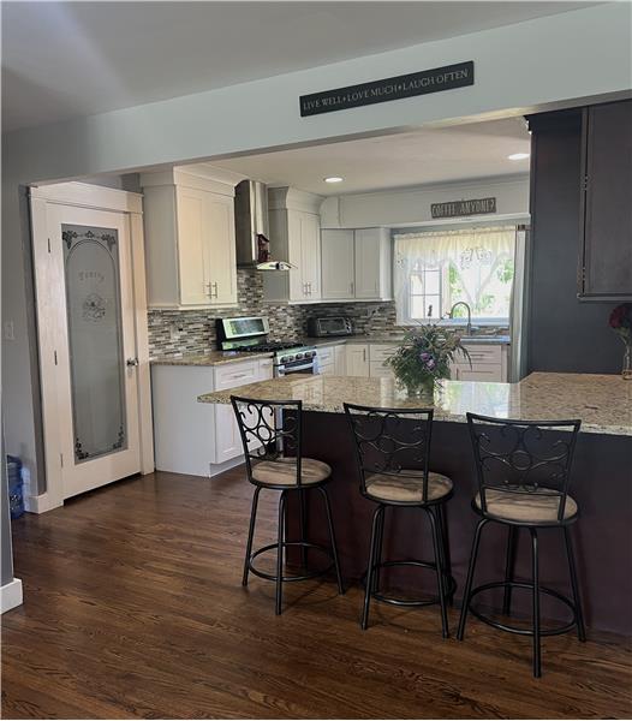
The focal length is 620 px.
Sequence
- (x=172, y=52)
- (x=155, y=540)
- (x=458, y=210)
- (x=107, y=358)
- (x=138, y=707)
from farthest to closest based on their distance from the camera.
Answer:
(x=458, y=210)
(x=107, y=358)
(x=155, y=540)
(x=172, y=52)
(x=138, y=707)

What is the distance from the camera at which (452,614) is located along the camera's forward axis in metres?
2.73

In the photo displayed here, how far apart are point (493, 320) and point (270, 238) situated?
8.18 ft

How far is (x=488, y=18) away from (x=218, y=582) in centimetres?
278

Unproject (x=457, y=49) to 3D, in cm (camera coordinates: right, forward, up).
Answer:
(58, 253, 127)

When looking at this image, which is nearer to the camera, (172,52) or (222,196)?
(172,52)

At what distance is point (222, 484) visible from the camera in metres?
4.73

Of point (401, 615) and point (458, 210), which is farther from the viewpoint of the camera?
point (458, 210)

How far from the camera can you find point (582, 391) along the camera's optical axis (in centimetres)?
292

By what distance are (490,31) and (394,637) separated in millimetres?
2494

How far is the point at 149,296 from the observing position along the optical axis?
4945 mm

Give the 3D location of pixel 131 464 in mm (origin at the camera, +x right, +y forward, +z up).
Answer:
(-1470, 4914, -829)

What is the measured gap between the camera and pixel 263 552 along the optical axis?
331cm

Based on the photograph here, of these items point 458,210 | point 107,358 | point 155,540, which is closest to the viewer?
point 155,540

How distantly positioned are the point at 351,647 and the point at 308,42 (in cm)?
248

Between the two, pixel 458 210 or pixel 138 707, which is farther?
pixel 458 210

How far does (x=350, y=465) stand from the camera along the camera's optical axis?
9.95ft

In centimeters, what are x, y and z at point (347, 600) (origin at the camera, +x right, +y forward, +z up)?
(15, 288, -112)

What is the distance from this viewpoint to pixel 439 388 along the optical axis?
10.1ft

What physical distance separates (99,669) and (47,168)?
9.38 ft

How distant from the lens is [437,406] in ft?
8.70

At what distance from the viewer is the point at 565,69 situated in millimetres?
2346

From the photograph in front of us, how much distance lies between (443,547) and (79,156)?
9.65 ft
